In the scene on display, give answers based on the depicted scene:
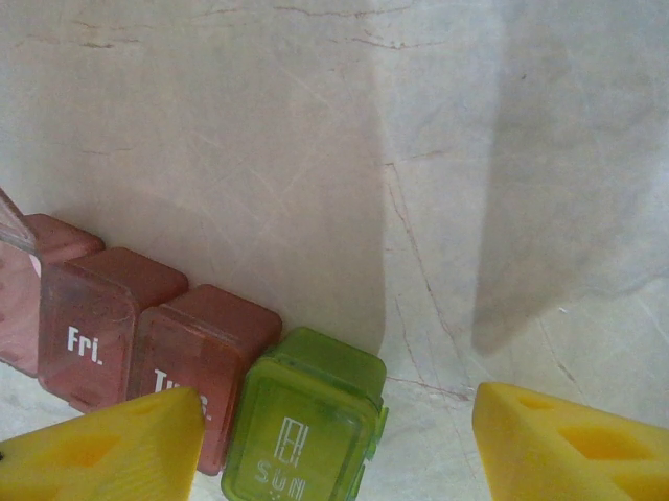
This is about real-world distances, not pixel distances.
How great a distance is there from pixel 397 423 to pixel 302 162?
0.070 metres

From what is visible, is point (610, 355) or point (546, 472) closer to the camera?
point (546, 472)

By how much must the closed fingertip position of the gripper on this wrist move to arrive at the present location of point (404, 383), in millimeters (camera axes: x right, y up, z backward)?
(17, 2, -10)

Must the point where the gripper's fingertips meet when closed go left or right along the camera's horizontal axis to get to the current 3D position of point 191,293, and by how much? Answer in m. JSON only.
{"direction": "left", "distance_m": 0.036}

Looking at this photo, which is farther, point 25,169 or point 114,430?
point 25,169

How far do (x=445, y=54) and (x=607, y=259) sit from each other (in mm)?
52

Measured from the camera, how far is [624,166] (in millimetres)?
77

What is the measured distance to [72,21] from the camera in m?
0.104

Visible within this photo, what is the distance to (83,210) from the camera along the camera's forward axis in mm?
119

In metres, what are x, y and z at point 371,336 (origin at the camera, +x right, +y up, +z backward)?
(0.010, -0.021, -0.102)

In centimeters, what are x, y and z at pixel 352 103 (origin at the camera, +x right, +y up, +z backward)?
(0.5, 3.2, -8.9)

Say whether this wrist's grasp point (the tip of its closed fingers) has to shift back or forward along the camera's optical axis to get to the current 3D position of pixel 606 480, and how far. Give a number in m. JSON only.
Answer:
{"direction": "back", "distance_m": 0.038}

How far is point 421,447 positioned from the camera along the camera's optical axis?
0.346ft

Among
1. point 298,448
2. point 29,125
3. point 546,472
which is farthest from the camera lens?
point 29,125

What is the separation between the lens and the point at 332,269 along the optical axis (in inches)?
3.94

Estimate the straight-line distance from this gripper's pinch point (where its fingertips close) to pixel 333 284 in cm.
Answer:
2.8

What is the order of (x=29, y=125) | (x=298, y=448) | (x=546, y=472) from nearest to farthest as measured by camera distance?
(x=546, y=472) → (x=298, y=448) → (x=29, y=125)

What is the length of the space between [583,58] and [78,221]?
0.132m

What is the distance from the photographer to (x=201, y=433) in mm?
92

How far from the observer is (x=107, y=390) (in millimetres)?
101

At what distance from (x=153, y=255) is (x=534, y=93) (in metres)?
0.101

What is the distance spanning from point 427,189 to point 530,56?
0.103ft

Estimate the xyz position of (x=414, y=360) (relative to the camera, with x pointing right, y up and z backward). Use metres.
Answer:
(0.021, -0.027, -0.100)

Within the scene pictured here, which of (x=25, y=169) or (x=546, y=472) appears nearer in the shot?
(x=546, y=472)

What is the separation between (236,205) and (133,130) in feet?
0.114

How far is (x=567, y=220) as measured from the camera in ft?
0.270

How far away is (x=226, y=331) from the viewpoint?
91 mm
